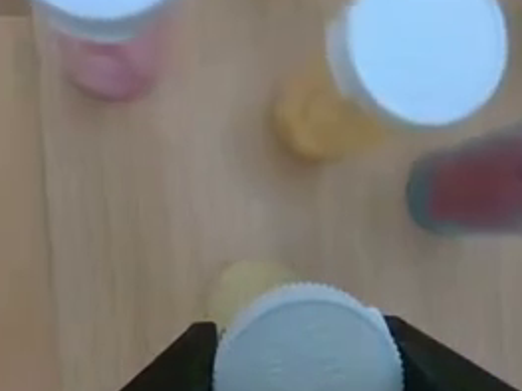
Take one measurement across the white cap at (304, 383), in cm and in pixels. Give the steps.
Real size ≈ 2.6 cm
Opposite edges: (213, 383), (401, 383)
Size in pixels = 401 - 213 = 188 px
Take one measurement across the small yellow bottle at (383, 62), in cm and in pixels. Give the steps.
Real size ≈ 2.4 cm
Opposite edges: (332, 22), (457, 120)
Size in pixels = √((457 - 332)² + (120 - 22)²) = 159 px
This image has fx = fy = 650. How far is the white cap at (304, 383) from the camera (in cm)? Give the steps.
Distance = focal length · real size / size in pixels = 650 · 2.6 / 188 = 9.0 cm
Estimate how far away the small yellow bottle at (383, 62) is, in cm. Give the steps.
Distance = focal length · real size / size in pixels = 650 · 2.4 / 159 = 9.8 cm
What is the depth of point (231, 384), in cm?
8.6
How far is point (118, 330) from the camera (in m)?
0.15
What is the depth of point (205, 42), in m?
0.15
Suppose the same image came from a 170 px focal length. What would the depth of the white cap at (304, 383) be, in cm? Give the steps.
Distance = focal length · real size / size in pixels = 170 · 2.6 / 188 = 2.4 cm
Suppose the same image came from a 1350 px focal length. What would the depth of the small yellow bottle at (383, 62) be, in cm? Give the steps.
Distance = focal length · real size / size in pixels = 1350 · 2.4 / 159 = 20.4 cm
